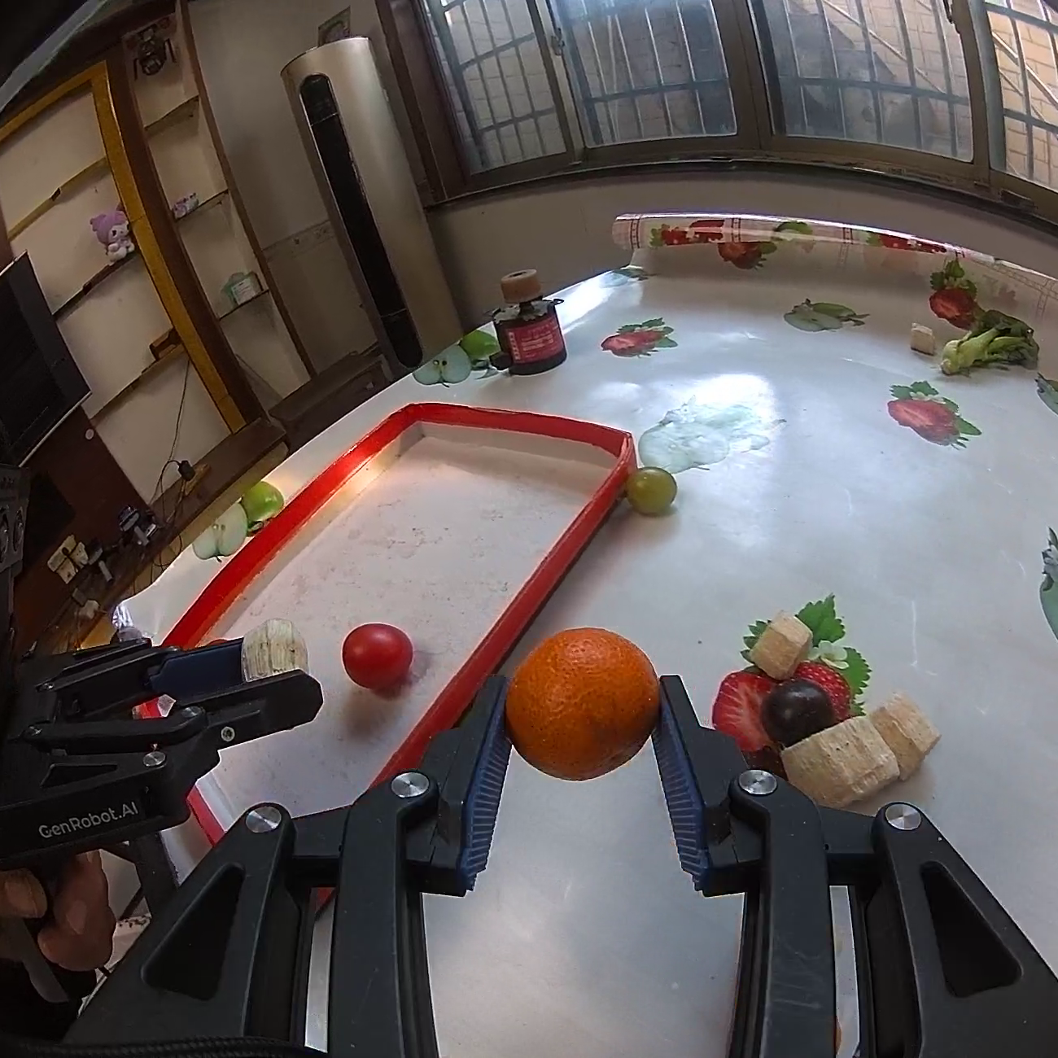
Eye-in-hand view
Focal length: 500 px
Which 3D move takes the dark grape at pixel 798,709 to the green-yellow tomato at pixel 651,489, stated as camera left/right, up/down and forward/back distances? 4.0 centimeters to the left / 9.0 centimeters up / 10.2 centimeters forward
Across the image, toward the dark grape, which way does the black jar need to go? Left or right? right
In the image, should the green-yellow tomato at pixel 651,489 move up or down to reach the black jar? up
Is the width of the green-yellow tomato at pixel 651,489 smaller than 1 centimeter? Yes or no? no
